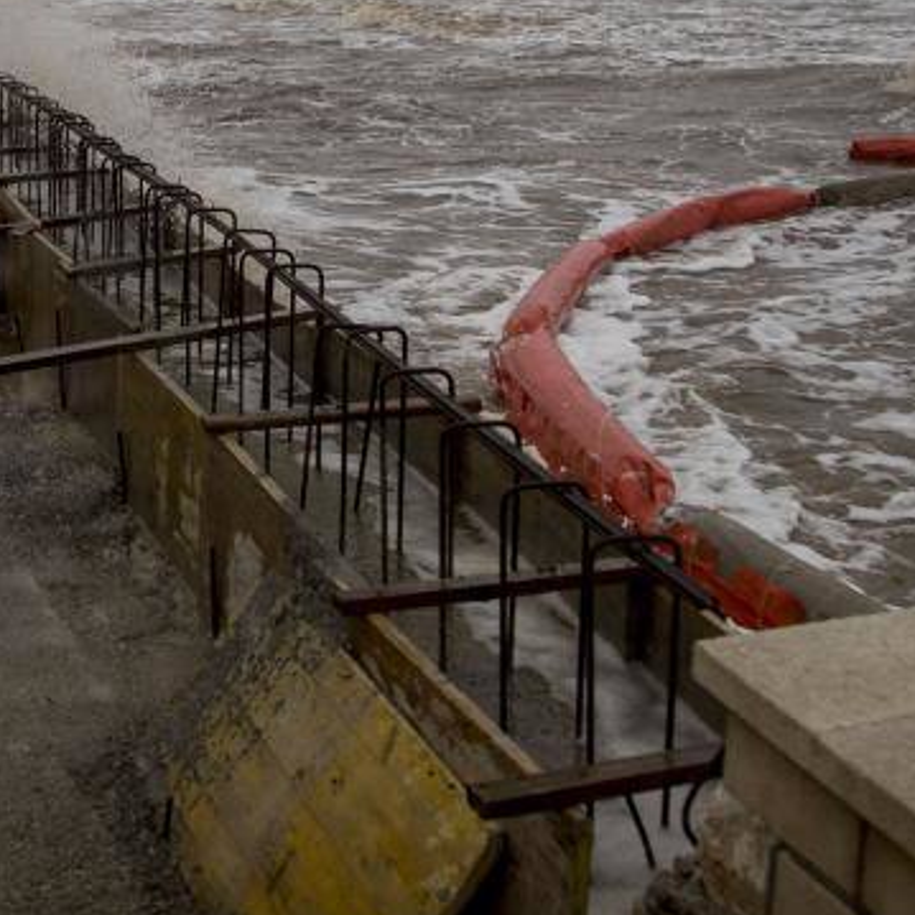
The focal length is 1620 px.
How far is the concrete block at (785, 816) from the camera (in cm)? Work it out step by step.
Edge pixels: (728, 720), (852, 894)
Real span ~ 33.2 cm
Apparent span = sqrt((852 - 728)**2 + (894 - 720)**2) = 214 px
Depth = focal length * real span / apparent span = 1620 * 33.2 / 214 = 251.3 cm
